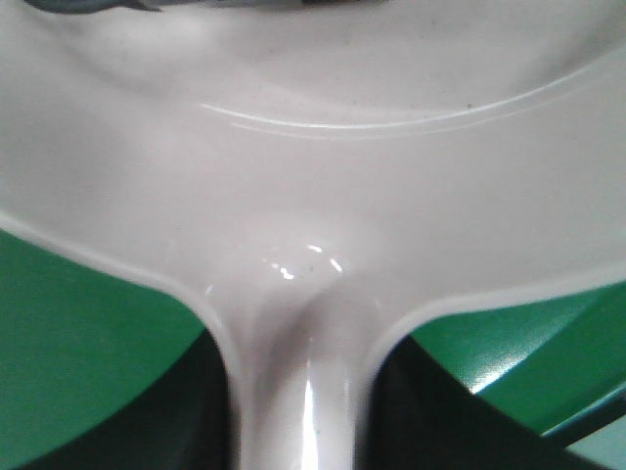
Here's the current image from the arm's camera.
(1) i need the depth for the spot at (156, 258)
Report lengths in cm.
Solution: 11.9 centimetres
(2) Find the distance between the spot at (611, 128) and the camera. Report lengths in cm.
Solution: 11.3 centimetres
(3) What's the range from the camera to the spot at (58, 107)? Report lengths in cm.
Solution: 12.0 centimetres
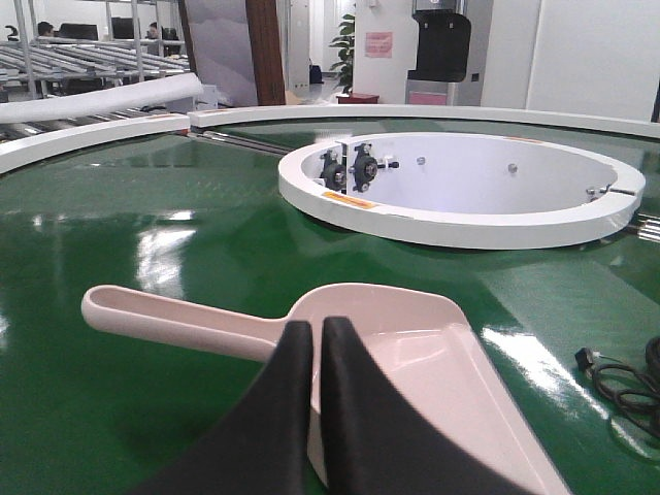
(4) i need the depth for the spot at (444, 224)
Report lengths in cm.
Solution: 61.2 centimetres
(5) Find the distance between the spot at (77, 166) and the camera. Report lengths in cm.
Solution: 97.9 centimetres
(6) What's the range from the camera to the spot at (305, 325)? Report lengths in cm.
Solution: 11.9 centimetres
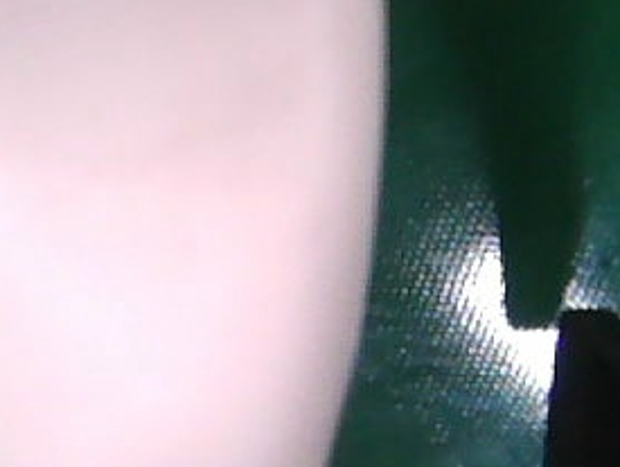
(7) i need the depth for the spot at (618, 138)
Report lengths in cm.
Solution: 12.1 centimetres
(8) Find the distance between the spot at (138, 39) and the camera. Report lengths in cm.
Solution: 6.5 centimetres
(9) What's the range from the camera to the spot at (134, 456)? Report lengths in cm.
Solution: 8.1 centimetres
